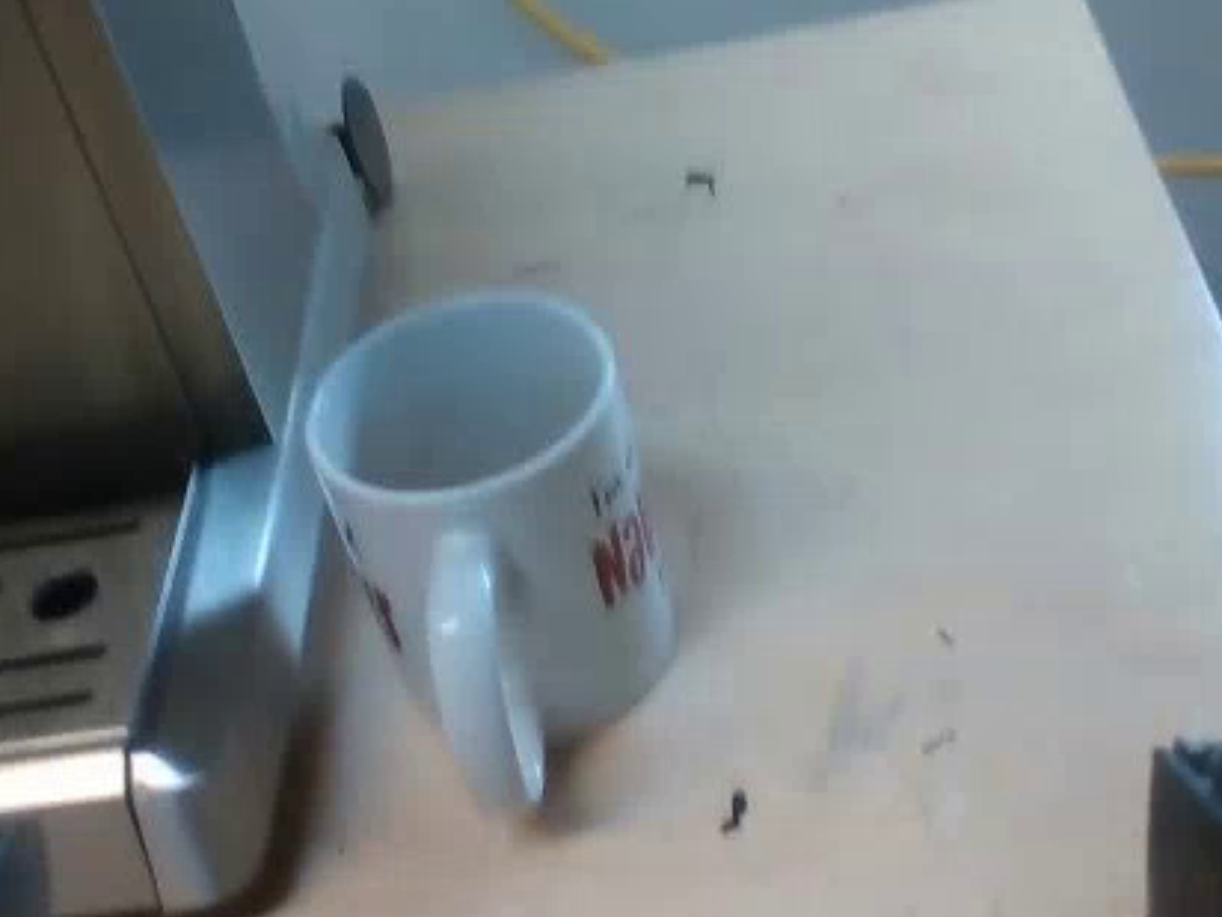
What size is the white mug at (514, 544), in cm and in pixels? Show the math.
Physical size ≈ 12.3 cm
Edge pixels: (426, 306), (583, 732)
Apparent size = √((583 - 426)² + (732 - 306)²) = 454 px
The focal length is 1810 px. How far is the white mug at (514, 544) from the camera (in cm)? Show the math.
Depth = focal length · physical size / apparent size = 1810 · 12.3 / 454 = 49.0 cm
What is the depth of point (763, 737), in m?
0.48
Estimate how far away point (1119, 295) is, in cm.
58.8
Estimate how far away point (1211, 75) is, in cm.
124.2
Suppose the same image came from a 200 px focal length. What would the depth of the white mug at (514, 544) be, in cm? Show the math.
Depth = focal length · physical size / apparent size = 200 · 12.3 / 454 = 5.4 cm
